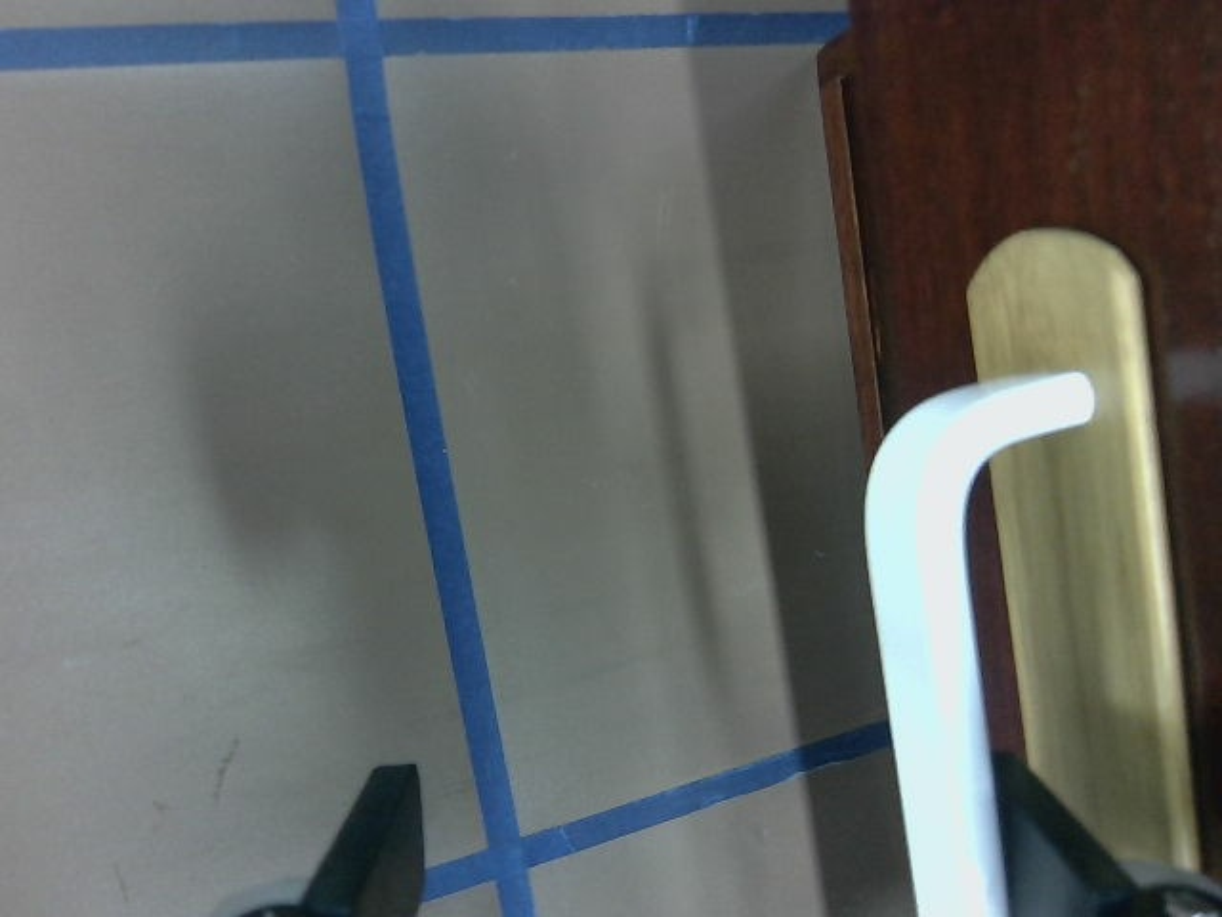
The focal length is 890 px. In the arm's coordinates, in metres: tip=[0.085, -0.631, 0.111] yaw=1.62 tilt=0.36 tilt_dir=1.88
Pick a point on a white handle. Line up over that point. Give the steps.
White handle: pixel (938, 633)
Spot straight below the gripper: (533, 647)
Gap right in the picture ≈ 0.024 m
Gap up in the picture ≈ 0.033 m
Picture right, in the arm's axes = (cos(yaw), sin(yaw)) = (cos(1.62), sin(1.62)) = (-0.049, 0.999)
Picture up, in the arm's axes = (-sin(yaw), cos(yaw)) = (-0.999, -0.049)
Move = gap right × picture right + gap up × picture up = 0.024 × (-0.049, 0.999) + 0.033 × (-0.999, -0.049) = (-0.034, 0.022) m
Target = tip + move = (0.085, -0.631) + (-0.034, 0.022) = (0.051, -0.609) m
Length of the move = √((-0.034)² + 0.022²) = 0.040 m
Lined up already (within 0.02 m)? 0.040 ≥ 0.02, so no
